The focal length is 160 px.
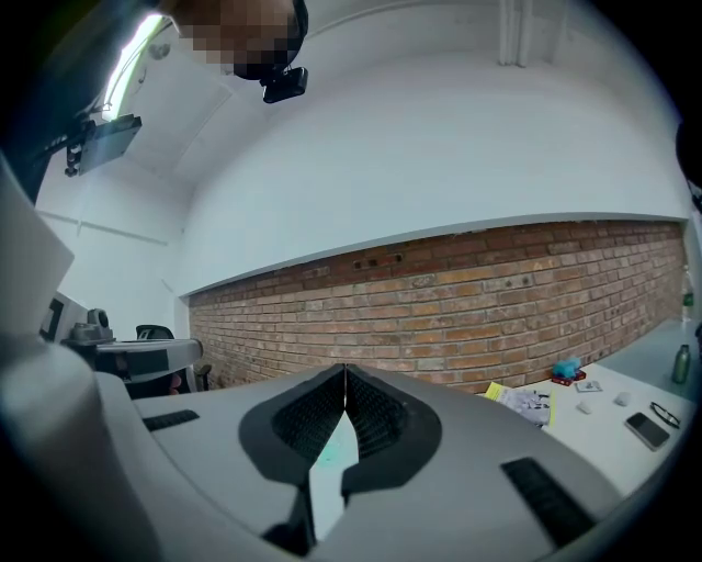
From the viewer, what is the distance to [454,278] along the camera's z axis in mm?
603

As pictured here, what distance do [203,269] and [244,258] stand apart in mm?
709

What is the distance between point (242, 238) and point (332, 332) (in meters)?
0.84

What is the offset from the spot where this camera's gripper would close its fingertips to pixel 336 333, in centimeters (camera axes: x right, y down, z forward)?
(-4.3, 18.1, 68.3)

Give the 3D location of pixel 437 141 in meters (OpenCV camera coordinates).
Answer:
(0.396, -0.630, 0.532)

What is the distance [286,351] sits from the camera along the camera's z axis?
2.968 feet

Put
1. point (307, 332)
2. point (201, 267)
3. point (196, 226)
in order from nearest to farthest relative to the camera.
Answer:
1. point (307, 332)
2. point (201, 267)
3. point (196, 226)

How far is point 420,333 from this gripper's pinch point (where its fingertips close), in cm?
63.2

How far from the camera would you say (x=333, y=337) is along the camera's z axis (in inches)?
31.22

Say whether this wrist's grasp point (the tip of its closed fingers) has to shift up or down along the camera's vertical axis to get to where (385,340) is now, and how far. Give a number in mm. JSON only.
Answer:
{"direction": "down", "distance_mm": 189}

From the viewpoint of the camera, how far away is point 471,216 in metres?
0.47

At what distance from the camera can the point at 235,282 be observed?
119.5 centimetres

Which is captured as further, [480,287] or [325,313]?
[325,313]

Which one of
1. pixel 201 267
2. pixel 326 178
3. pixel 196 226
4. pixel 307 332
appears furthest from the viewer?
pixel 196 226

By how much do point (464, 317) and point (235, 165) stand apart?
2157 mm

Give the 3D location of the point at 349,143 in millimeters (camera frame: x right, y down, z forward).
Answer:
(16, -744, 709)

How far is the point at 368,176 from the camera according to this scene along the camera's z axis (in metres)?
0.65

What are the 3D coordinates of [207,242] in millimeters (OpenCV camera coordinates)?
(-1283, -402, 1244)

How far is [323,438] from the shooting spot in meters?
0.07

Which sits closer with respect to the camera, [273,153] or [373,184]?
[373,184]

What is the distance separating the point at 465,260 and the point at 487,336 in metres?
0.32

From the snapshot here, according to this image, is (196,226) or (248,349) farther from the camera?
(196,226)

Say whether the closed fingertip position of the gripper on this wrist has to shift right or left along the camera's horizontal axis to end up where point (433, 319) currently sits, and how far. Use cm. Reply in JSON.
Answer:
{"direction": "right", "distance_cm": 36.3}

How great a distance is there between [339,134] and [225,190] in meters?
1.21

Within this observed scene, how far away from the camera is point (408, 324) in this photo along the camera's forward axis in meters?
0.66

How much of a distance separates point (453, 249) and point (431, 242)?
98 mm

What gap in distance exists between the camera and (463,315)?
0.57 metres
